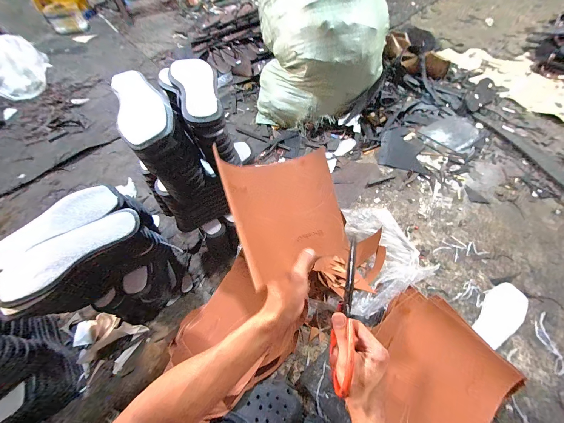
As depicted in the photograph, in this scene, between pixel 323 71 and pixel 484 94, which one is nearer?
pixel 323 71

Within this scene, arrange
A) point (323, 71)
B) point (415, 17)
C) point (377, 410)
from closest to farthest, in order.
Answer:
point (377, 410) < point (323, 71) < point (415, 17)

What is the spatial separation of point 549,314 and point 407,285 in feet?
1.208

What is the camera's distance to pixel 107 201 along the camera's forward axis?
509mm

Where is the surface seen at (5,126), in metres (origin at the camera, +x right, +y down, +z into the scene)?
(-1.295, -0.397, 1.109)

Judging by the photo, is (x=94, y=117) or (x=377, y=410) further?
(x=94, y=117)

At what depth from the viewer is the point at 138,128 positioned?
1.317 ft

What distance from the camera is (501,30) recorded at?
1.304m

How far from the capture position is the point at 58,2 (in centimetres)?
138.2

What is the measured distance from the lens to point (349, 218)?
69.0cm

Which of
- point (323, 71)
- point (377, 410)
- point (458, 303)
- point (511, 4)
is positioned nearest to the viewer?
point (377, 410)

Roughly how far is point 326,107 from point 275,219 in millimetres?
729

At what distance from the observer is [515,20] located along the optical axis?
4.491ft

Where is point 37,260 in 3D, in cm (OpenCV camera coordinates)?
(-46.3, 9.3, 44.9)

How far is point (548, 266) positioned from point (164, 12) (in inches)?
95.88

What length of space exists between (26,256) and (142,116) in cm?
35.0

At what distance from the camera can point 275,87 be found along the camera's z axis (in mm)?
971

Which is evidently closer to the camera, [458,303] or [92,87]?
[458,303]

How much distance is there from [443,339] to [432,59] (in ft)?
3.802

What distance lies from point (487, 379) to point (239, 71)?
144.1 centimetres

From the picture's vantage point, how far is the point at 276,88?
3.185 feet

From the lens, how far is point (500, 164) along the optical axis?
81.6 cm

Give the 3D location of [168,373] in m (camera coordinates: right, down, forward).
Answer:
(-0.158, 0.226, 0.330)
